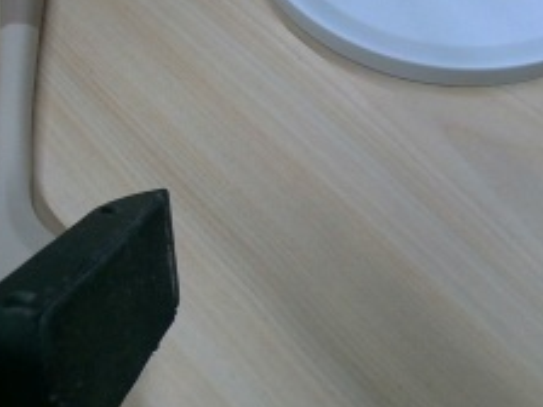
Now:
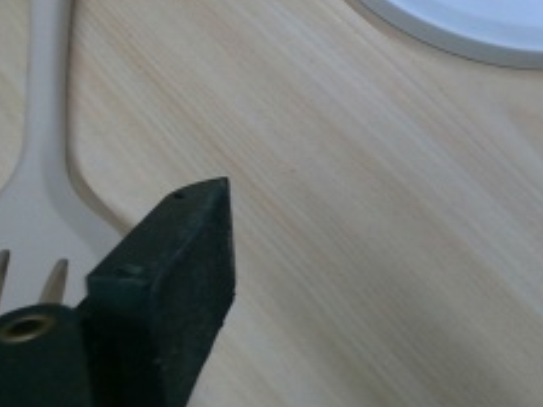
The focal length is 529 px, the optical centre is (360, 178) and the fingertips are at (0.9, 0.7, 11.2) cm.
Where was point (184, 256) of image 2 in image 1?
[94, 278]
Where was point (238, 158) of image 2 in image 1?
[189, 180]
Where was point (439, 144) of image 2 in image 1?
[377, 159]
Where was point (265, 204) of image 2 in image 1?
[213, 221]
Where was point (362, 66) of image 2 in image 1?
[305, 90]
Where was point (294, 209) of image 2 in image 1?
[240, 225]
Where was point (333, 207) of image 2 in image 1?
[276, 222]
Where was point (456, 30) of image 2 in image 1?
[392, 53]
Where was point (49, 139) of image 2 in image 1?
[14, 168]
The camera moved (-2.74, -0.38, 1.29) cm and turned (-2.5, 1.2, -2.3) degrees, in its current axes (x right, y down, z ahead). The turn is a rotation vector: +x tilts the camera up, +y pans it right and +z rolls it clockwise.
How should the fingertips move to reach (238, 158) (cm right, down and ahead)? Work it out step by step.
Match in image 1: (189, 180)
Lens distortion: small
Without the rotation = (189, 180) rotated by (2.5, -1.2, 2.3) degrees = (177, 150)
Parallax in x = 177 − 238 = -61 px
Pixels from centre = 177 − 360 = -183 px
Depth = (focal length × move right − pixels from centre × move ahead) ÷ parallax = (529 × (-2.74) − (-183) × 1.29) ÷ (-61) = (-1449.46 − (-236.07)) ÷ (-61) = -1213.39 ÷ (-61) = 19.9 cm
Right of the camera = (x − centre x) × depth ÷ focal length = (238 − 360) × 19.9 ÷ 529 = -4.6 cm
Down from the camera = (y − centre y) × depth ÷ focal length = (158 − 178) × 19.9 ÷ 529 = -0.8 cm
From the fingertips = (right, down, depth) − fingertips = (-4.6, -0.8, 19.9) − (0.9, 0.7, 11.2) = (-5.5, -1.5, 8.7) cm
Between the fingers? no
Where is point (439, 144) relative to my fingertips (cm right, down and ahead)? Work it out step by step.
Match in image 1: (377, 159)
Lens distortion: small
Without the rotation = (377, 159) rotated by (2.5, -1.2, 2.3) degrees = (367, 136)
Parallax in x = 367 − 439 = -72 px
Pixels from centre = 367 − 360 = 7 px
Depth = (focal length × move right − pixels from centre × move ahead) ÷ parallax = (529 × (-2.74) − 7 × 1.29) ÷ (-72) = (-1449.46 − 9.03) ÷ (-72) = -1458.49 ÷ (-72) = 20.3 cm
Right of the camera = (x − centre x) × depth ÷ focal length = (439 − 360) × 20.3 ÷ 529 = 3.0 cm
Down from the camera = (y − centre y) × depth ÷ focal length = (144 − 178) × 20.3 ÷ 529 = -1.3 cm
From the fingertips = (right, down, depth) − fingertips = (3.0, -1.3, 20.3) − (0.9, 0.7, 11.2) = (2.1, -2.0, 9.1) cm
Between the fingers? no
